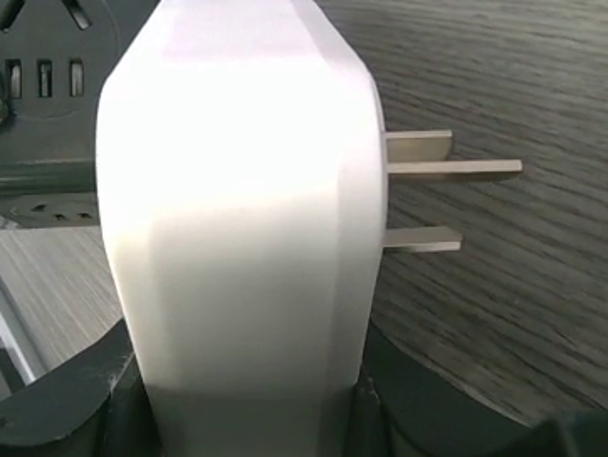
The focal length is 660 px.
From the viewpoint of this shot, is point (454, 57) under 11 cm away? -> nope
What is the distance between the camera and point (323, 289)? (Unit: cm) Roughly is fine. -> It's 8 cm away.
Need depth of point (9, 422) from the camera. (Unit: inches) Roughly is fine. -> 3 in or so.
